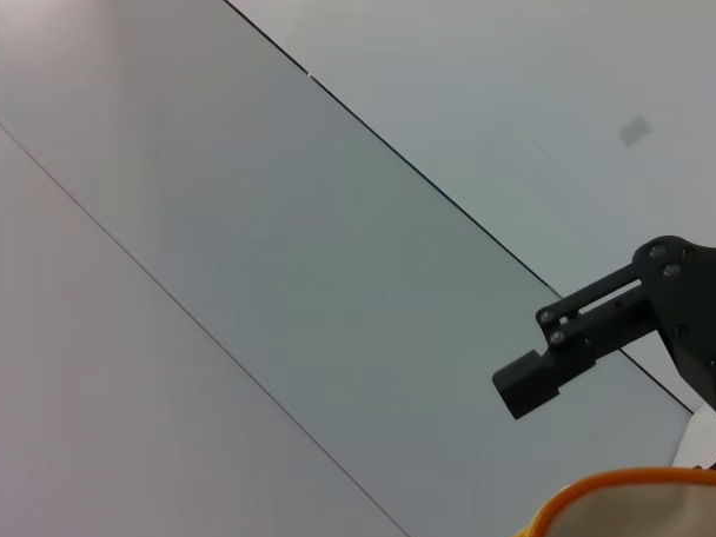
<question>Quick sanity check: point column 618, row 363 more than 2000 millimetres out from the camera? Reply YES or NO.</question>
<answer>NO.</answer>
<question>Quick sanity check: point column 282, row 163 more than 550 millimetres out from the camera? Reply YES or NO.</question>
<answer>YES.</answer>
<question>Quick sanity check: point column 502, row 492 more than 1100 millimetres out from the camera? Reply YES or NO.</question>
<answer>NO.</answer>
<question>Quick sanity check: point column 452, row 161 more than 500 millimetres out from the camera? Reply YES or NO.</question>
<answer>YES.</answer>
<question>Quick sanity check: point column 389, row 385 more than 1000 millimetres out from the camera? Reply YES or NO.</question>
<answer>NO.</answer>
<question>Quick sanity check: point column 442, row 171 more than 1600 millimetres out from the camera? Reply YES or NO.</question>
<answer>NO.</answer>
